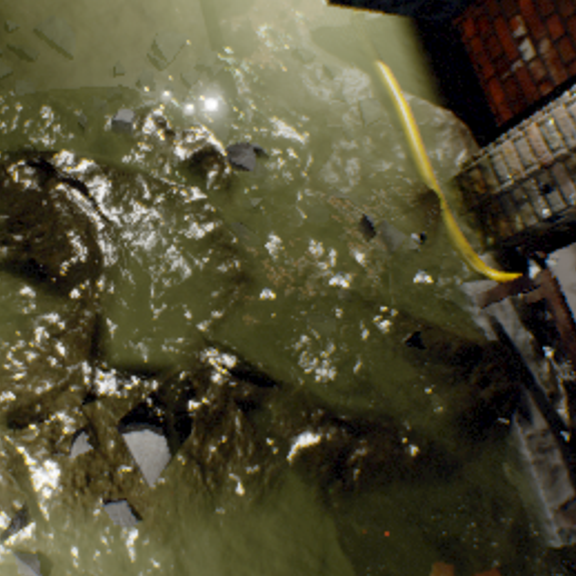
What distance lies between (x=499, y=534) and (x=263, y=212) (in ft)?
6.49

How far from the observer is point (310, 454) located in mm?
3280

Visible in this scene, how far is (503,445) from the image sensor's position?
13.3 ft

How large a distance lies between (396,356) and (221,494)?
4.14ft

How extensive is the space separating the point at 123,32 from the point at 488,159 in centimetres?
225

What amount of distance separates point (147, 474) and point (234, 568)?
68cm

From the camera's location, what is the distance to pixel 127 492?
9.01 ft

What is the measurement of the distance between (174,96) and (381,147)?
1.32m

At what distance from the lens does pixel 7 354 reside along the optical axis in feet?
8.93

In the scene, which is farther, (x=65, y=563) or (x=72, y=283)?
(x=72, y=283)

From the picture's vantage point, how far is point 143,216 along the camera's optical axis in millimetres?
3308

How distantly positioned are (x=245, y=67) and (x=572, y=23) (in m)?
1.84

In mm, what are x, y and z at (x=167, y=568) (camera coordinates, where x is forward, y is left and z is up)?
(2868, 494, -1100)

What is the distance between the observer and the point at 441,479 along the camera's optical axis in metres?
3.72

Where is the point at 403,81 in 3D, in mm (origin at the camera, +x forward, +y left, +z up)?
(4756, -694, 1338)

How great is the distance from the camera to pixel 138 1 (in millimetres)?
4355

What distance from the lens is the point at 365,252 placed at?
421 centimetres

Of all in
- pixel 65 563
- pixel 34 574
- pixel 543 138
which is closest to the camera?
pixel 34 574

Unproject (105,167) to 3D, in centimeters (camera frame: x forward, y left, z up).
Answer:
(324, 87, 57)

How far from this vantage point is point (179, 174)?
3546 millimetres

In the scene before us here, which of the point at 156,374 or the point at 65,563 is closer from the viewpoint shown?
the point at 65,563

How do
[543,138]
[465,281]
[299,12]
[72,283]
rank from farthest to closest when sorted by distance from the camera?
[299,12], [465,281], [543,138], [72,283]
